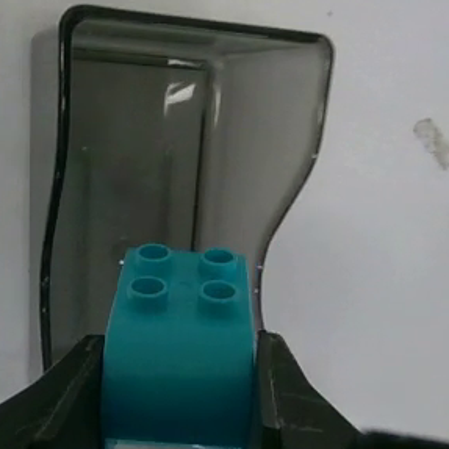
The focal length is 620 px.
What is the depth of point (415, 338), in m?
0.32
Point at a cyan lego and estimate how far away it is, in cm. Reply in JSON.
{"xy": [182, 334], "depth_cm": 13.5}
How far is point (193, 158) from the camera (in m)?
0.24
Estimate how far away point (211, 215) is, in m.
0.25
